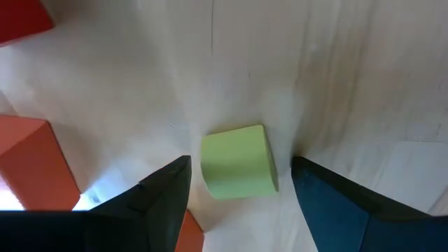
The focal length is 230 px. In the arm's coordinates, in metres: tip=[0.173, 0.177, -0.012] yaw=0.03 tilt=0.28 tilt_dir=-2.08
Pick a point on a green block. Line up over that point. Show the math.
Green block: at (237, 161)
Where the gripper would land: (246, 167)
Gap right in the picture: about -0.004 m
Gap up in the picture: about 0.015 m
Picture right, in the arm's axes = (cos(yaw), sin(yaw)) = (cos(0.03), sin(0.03)) = (1.000, 0.030)
Picture up, in the arm's axes = (-sin(yaw), cos(yaw)) = (-0.030, 1.000)
Move = gap right * picture right + gap up * picture up = -0.004 * (1.000, 0.030) + 0.015 * (-0.030, 1.000) = (-0.004, 0.015) m
Goal = tip + move = (0.173, 0.177) + (-0.004, 0.015) = (0.169, 0.192) m
Length of the move = sqrt((-0.004)^2 + 0.015^2) = 0.016 m
Lined up before the move (within 0.02 m)? 0.016 < 0.02, so yes
